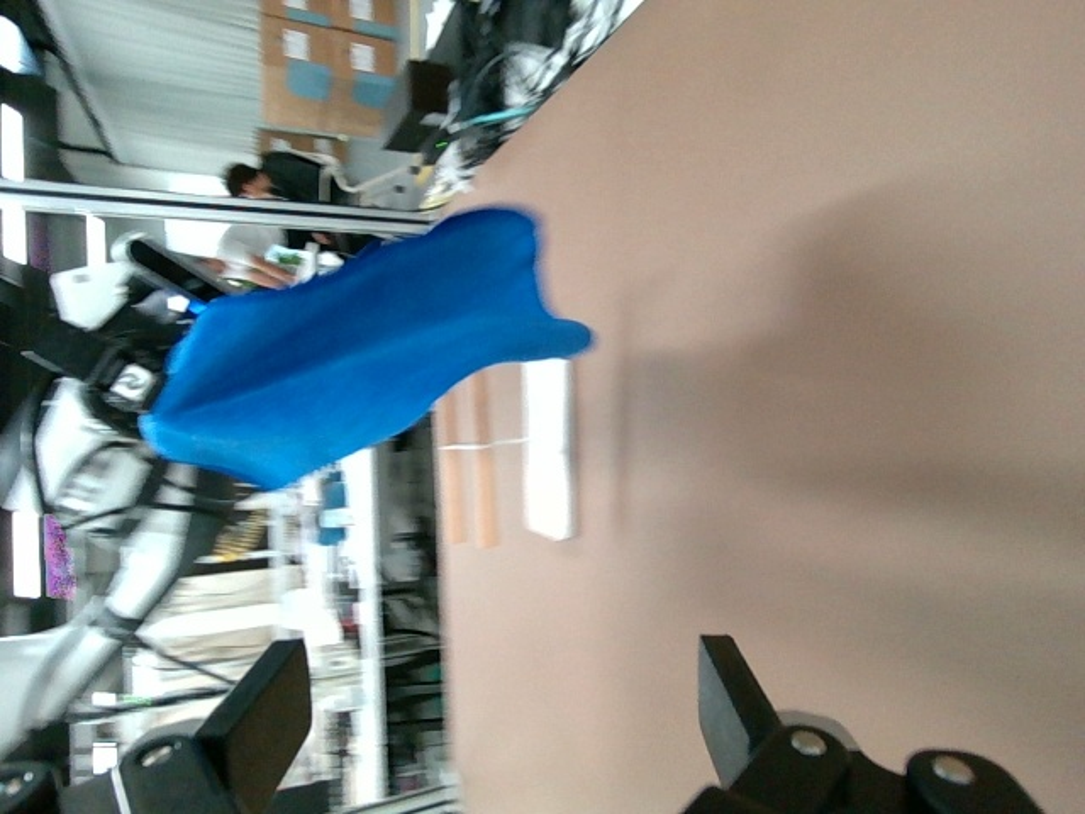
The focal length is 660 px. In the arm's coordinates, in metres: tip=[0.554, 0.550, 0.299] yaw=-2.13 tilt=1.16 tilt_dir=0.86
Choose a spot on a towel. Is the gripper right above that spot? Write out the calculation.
Towel: pixel (355, 365)
Where the gripper would land: right of the picture
Offset right in the picture ≈ -0.166 m
Offset up in the picture ≈ 0.085 m
Picture right, in the arm's axes = (cos(yaw), sin(yaw)) = (cos(-2.13), sin(-2.13)) = (-0.531, -0.848)
Picture up, in the arm's axes = (-sin(yaw), cos(yaw)) = (0.848, -0.531)
Move = offset right × picture right + offset up × picture up = -0.166 × (-0.531, -0.848) + 0.085 × (0.848, -0.531) = (0.160, 0.096) m
Target = tip + move = (0.554, 0.550) + (0.160, 0.096) = (0.714, 0.646) m
Distance to move = √(0.160² + 0.096²) = 0.187 m
Lined up (within 0.02 m)? 0.187 ≥ 0.02, so no
